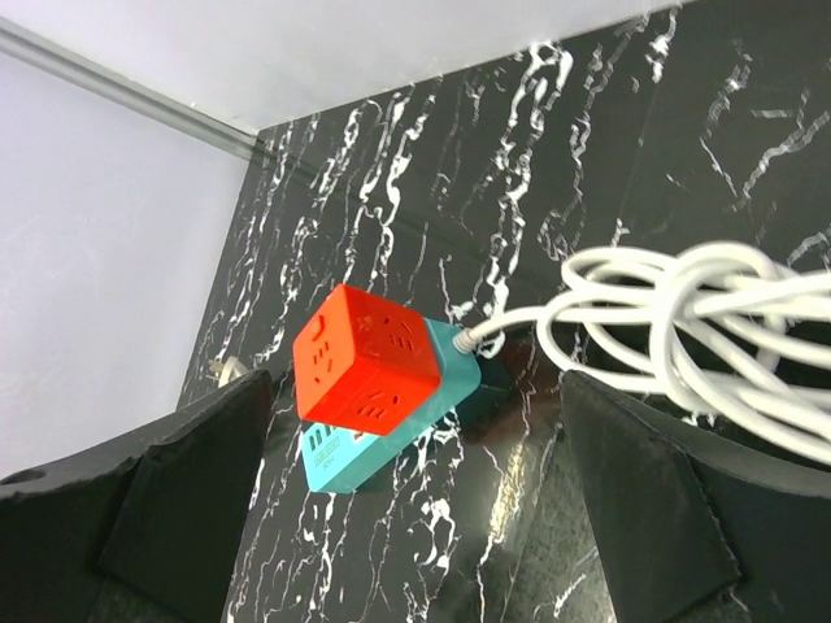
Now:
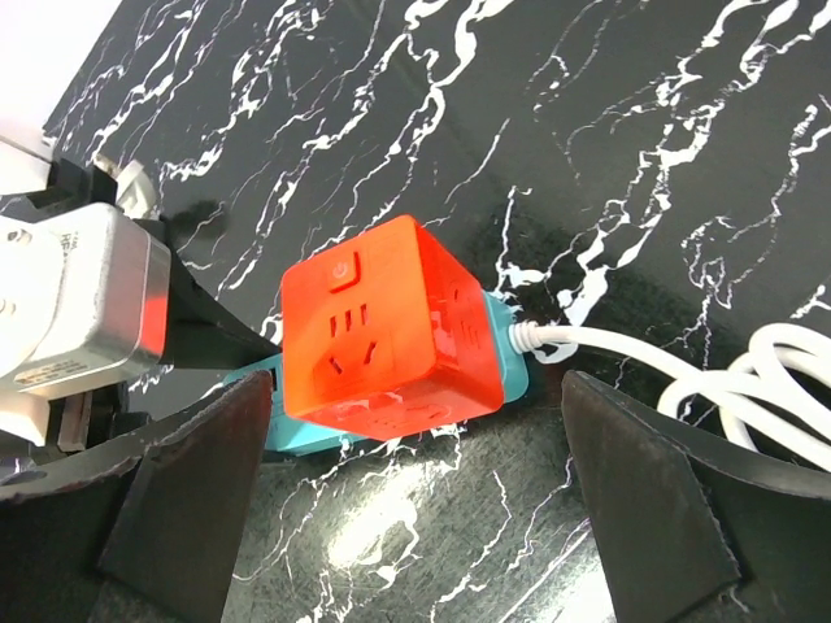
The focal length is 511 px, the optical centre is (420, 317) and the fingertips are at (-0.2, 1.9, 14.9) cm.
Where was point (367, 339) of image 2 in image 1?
[328, 358]
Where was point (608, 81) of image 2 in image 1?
[470, 172]
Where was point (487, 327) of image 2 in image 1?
[425, 339]
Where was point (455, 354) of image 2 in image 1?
[376, 348]
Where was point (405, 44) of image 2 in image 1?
[364, 212]
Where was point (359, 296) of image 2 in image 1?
[323, 337]
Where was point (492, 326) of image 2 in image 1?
[432, 338]
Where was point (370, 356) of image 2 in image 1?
[330, 367]
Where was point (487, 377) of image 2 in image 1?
[420, 364]
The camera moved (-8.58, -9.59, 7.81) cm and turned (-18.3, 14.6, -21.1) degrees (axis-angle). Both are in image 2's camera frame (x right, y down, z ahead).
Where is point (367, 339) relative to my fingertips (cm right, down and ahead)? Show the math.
In image 1: (328, 358)
Lens distortion: small
Without the rotation = (328, 358) rotated by (18.3, -14.6, 21.1) degrees = (202, 124)
Parallax in y = 124 - 339 = -215 px
Pixels from centre = 124 - 317 = -193 px
Depth = (focal length * move down - pixels from centre * move ahead) / parallax = (511 * (-9.59) - (-193) * 7.81) / (-215) = (-4900.49 - (-1507.33)) / (-215) = -3393.16 / (-215) = 15.8 cm
Right of the camera = (x - centre x) * depth / focal length = (367 - 420) * 15.8 / 511 = -1.6 cm
Down from the camera = (y - centre y) * depth / focal length = (339 - 317) * 15.8 / 511 = 0.7 cm
Offset = (right, down, depth) - fingertips = (-1.6, 0.7, 15.8) - (-0.2, 1.9, 14.9) = (-1.4, -1.2, 0.9) cm
Between the fingers? no
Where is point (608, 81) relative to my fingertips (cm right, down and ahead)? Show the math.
In image 1: (470, 172)
Lens distortion: small
Without the rotation = (470, 172) rotated by (18.3, -14.6, 21.1) degrees = (428, -16)
Parallax in x = 428 - 608 = -180 px
Pixels from centre = 428 - 420 = 8 px
Depth = (focal length * move right - pixels from centre * move ahead) / parallax = (511 * (-8.58) - 8 * 7.81) / (-180) = (-4384.38 - 62.48) / (-180) = -4446.86 / (-180) = 24.7 cm
Right of the camera: about 9.2 cm
Down from the camera: about -11.6 cm
Offset = (right, down, depth) - fingertips = (9.2, -11.6, 24.7) - (-0.2, 1.9, 14.9) = (9.4, -13.5, 9.8) cm
Between the fingers? no
